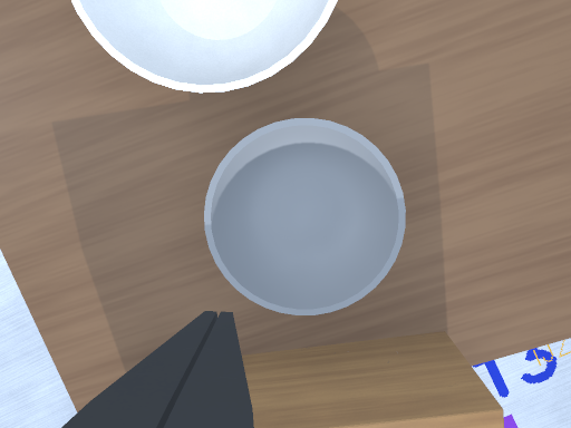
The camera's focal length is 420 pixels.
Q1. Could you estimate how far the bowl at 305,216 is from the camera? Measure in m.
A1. The camera is 0.205 m from the bowl at 305,216.

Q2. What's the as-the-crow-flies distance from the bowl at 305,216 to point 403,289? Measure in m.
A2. Just about 0.063 m.

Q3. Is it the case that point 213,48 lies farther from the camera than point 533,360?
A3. no

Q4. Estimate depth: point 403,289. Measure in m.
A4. 0.214 m, roughly.

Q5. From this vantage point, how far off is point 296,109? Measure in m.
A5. Around 0.200 m.

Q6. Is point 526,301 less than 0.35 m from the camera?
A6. yes

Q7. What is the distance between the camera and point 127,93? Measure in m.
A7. It's 0.201 m away.

